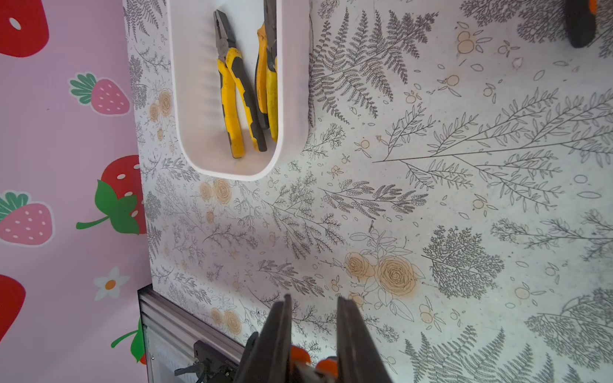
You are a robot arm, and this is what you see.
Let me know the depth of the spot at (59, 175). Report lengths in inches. 17.9 inches
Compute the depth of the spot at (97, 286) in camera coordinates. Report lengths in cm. 53.0 centimeters
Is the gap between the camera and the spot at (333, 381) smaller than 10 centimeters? Yes
